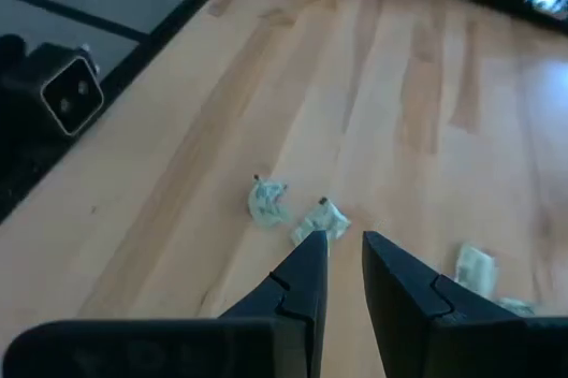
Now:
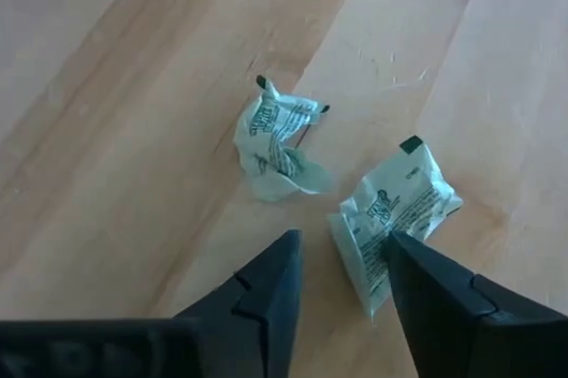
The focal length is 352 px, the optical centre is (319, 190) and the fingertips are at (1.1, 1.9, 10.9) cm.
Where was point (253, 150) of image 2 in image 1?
[258, 205]
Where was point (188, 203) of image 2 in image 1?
[229, 233]
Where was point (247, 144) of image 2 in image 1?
[255, 203]
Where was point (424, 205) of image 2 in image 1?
[334, 225]
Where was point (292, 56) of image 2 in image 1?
[267, 164]
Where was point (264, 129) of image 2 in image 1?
[262, 196]
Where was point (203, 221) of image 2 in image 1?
[237, 240]
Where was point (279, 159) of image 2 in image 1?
[270, 208]
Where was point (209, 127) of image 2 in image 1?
[234, 199]
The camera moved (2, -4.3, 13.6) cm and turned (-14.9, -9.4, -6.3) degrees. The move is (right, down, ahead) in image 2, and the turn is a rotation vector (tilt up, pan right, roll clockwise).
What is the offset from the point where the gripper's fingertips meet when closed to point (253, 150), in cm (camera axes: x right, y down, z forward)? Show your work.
In image 1: (258, 205)
Lens distortion: small
Corrected for the turn = (258, 205) rotated by (14.9, 9.4, 6.3) degrees = (320, 109)
Shift in x = 320 − 253 = 67 px
Pixels from centre = 320 − 319 = 1 px
Depth = (focal length × move right − pixels from centre × move ahead) / shift = (352 × 2 − 1 × 13.6) / 67 = (704 − 13.6) / 67 = 690.4 / 67 = 10.3 cm
Right of the camera = (x − centre x) × depth / focal length = (253 − 319) × 10.3 / 352 = -1.9 cm
Down from the camera = (y − centre y) × depth / focal length = (150 − 190) × 10.3 / 352 = -1.2 cm
Offset = (right, down, depth) − fingertips = (-1.9, -1.2, 10.3) − (1.1, 1.9, 10.9) = (-3.0, -3.1, -0.6) cm
Between the fingers? no
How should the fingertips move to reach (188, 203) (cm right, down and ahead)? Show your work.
In image 1: (229, 233)
Lens distortion: small
Corrected for the turn = (229, 233) rotated by (14.9, 9.4, 6.3) degrees = (289, 134)
Shift in x = 289 − 188 = 101 px
Pixels from centre = 289 − 319 = -30 px
Depth = (focal length × move right − pixels from centre × move ahead) / shift = (352 × 2 − (-30) × 13.6) / 101 = (704 − (-408)) / 101 = 1112 / 101 = 11.0 cm
Right of the camera = (x − centre x) × depth / focal length = (188 − 319) × 11.0 / 352 = -4.1 cm
Down from the camera = (y − centre y) × depth / focal length = (203 − 190) × 11.0 / 352 = 0.4 cm
Offset = (right, down, depth) − fingertips = (-4.1, 0.4, 11.0) − (1.1, 1.9, 10.9) = (-5.2, -1.5, 0.1) cm
Between the fingers? no
